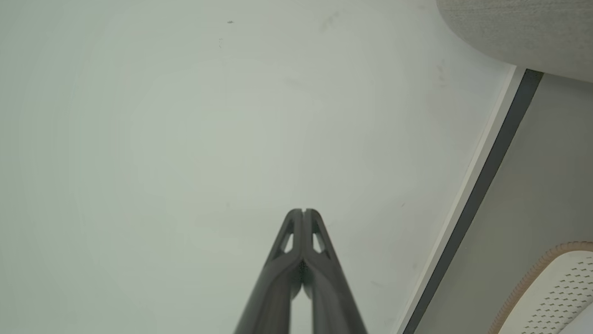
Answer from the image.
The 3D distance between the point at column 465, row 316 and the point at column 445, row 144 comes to 45 centimeters.
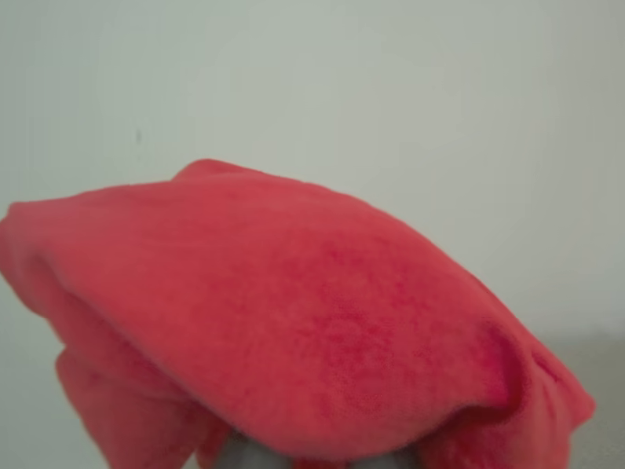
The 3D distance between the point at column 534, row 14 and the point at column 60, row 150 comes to 62 centimeters.
